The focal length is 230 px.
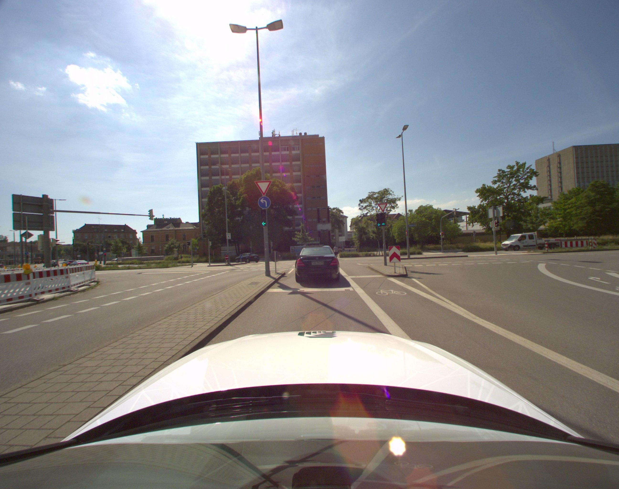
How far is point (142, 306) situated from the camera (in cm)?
654

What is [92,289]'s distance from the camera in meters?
11.4

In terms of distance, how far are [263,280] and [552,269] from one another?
42.1 ft

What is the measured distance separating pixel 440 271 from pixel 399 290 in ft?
17.9

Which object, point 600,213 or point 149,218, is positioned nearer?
point 149,218

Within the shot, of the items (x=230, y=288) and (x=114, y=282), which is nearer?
(x=230, y=288)

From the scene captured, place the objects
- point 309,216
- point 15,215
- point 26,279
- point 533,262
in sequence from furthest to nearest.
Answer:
point 309,216 > point 15,215 > point 533,262 > point 26,279

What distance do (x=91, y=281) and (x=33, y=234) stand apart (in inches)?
310

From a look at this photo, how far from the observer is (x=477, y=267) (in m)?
12.1

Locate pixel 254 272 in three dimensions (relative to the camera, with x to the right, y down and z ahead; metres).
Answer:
(-3.76, 1.81, 14.64)

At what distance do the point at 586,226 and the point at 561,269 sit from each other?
5270 cm

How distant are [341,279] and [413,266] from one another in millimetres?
6279

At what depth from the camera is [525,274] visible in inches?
374

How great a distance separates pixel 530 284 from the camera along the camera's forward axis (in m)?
7.69

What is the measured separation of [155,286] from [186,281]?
143cm

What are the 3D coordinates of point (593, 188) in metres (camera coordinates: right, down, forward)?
(52.33, -10.16, 43.40)

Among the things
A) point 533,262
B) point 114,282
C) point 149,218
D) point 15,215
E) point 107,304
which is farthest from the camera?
point 149,218

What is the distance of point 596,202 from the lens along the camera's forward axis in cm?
4273

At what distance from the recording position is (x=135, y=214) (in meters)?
22.5

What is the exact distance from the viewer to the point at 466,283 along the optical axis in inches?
323

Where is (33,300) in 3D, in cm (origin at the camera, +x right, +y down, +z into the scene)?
(-990, 200, 817)

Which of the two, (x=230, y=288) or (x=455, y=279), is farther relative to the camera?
(x=455, y=279)

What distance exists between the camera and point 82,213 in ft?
60.9
